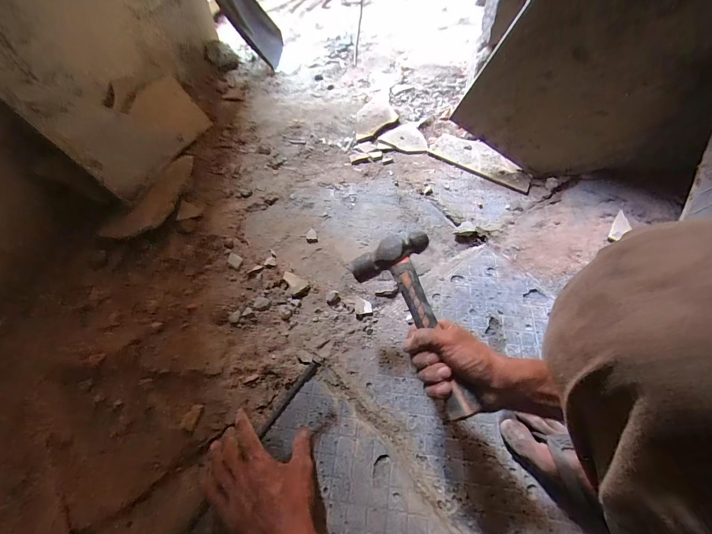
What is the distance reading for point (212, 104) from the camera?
0.96m

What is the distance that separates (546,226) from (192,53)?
3.687ft

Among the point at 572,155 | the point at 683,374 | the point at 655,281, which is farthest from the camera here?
the point at 572,155

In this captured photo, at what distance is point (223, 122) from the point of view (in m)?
0.94

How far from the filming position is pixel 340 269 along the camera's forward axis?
660 mm

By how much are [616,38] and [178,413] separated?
3.320ft

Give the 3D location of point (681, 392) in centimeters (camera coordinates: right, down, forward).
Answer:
(12.1, 4.7, 12.5)

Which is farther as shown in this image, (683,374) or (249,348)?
(249,348)

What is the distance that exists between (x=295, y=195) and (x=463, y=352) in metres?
0.55

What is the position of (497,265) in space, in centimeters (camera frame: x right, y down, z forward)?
(27.6, -0.3, 65.6)

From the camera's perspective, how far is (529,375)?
1.162 feet

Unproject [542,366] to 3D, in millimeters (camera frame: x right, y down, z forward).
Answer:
(199, 106, 358)

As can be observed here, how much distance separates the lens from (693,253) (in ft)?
0.48

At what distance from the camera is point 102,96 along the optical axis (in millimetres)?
707

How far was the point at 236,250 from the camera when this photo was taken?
68.7 centimetres

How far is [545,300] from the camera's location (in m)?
0.61

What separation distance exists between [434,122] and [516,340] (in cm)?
63.1

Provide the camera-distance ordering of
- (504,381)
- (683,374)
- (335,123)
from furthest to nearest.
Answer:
(335,123)
(504,381)
(683,374)

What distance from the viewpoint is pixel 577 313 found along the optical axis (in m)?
0.18

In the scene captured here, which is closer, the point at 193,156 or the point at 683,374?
the point at 683,374

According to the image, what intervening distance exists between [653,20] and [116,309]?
43.92 inches

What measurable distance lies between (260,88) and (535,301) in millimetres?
1008

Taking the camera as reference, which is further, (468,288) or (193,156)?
(193,156)
